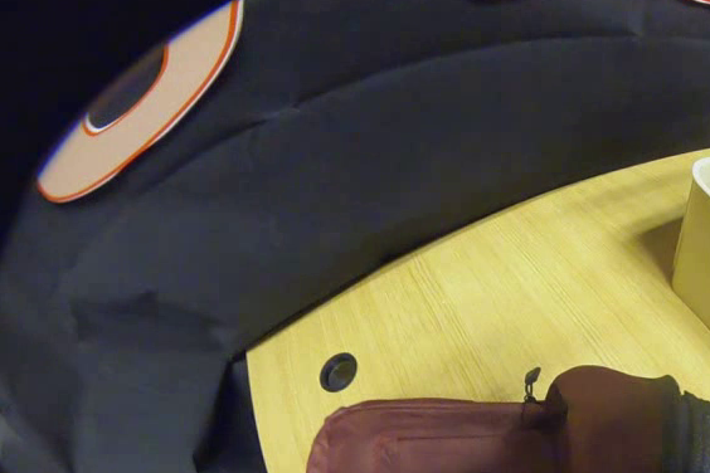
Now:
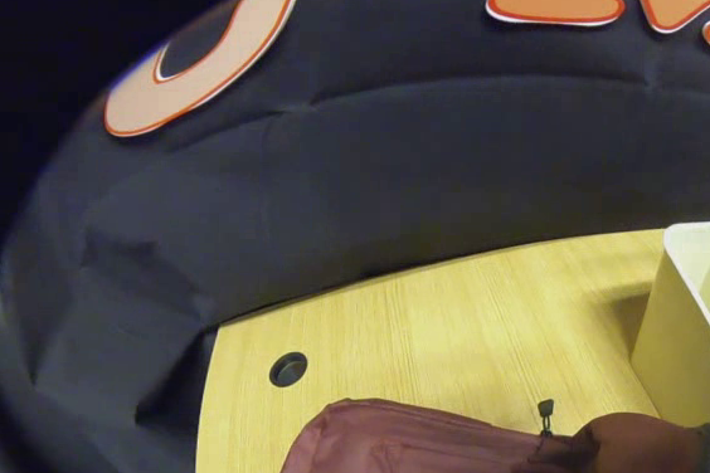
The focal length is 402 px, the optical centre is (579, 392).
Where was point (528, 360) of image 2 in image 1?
[577, 306]
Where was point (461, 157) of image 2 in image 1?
[464, 126]
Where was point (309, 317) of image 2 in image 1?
[339, 316]
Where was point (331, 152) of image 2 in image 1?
[331, 148]
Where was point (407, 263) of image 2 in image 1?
[424, 239]
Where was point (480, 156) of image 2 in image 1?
[482, 122]
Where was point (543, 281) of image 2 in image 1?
[565, 228]
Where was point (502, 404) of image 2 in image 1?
[563, 354]
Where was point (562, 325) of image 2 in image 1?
[598, 266]
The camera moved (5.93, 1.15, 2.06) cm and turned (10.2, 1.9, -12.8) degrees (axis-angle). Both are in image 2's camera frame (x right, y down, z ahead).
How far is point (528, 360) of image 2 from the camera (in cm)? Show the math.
Match in image 1: (577, 306)
Lens distortion: too large to triangulate
Estimated depth: about 46.8 cm
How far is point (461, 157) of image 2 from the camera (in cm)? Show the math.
Match in image 1: (464, 126)
Lens distortion: too large to triangulate
Estimated depth: about 34.1 cm
